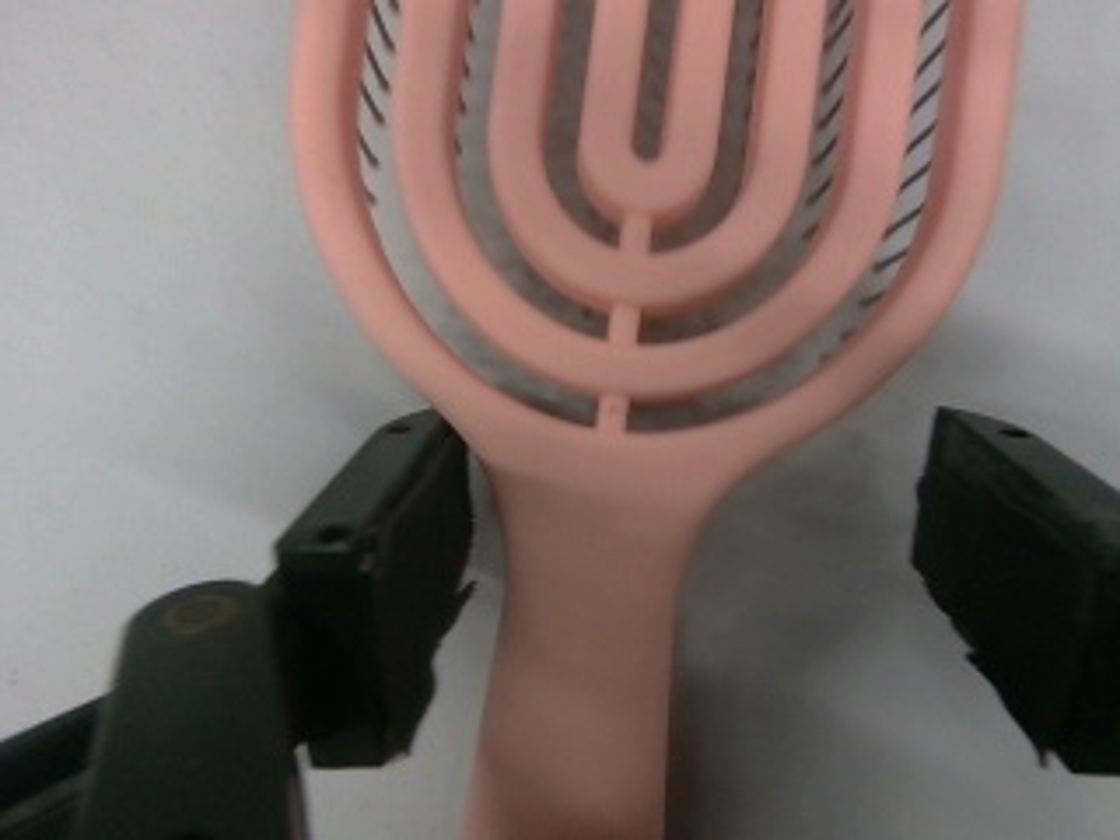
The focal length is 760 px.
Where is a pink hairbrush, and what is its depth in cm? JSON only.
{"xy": [673, 309], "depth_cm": 8.4}
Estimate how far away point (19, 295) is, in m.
0.107
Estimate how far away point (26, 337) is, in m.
0.107
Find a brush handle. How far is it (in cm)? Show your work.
Position in the image: (572, 754)
Edges: (493, 656), (671, 671)
Apparent size = sqrt((671 - 493)^2 + (671 - 656)^2) = 179 px
Actual size ≈ 1.8 cm
Distance = focal length * actual size / apparent size = 760 * 1.8 / 179 = 7.6 cm
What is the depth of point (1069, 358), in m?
0.112
